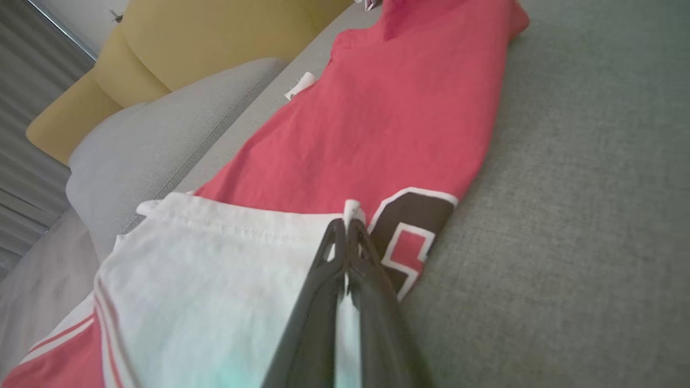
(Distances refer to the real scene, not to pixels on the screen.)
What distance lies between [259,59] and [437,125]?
72.0cm

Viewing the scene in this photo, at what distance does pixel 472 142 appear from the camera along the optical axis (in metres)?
0.113

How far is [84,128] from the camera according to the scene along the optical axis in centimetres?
197.0

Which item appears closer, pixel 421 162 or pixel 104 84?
pixel 421 162

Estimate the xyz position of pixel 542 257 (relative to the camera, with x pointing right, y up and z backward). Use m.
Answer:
(0.069, -0.018, -0.090)

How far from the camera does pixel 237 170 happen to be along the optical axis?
0.150m

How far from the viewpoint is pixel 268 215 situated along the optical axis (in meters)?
0.128

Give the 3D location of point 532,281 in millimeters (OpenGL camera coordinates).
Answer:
(63, -26, -87)

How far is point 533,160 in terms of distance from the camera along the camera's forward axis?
0.113m

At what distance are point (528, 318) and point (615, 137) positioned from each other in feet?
0.291

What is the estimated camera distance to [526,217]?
0.100 m

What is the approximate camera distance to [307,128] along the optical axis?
14.6 centimetres

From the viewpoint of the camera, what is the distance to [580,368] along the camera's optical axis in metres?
0.071

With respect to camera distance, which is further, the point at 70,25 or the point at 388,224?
the point at 70,25

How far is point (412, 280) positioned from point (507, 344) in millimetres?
35

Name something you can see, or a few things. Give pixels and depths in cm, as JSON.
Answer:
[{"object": "garment", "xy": [377, 124], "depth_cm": 13.7}]

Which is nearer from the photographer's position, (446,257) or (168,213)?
(446,257)

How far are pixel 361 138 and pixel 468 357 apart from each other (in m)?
0.104
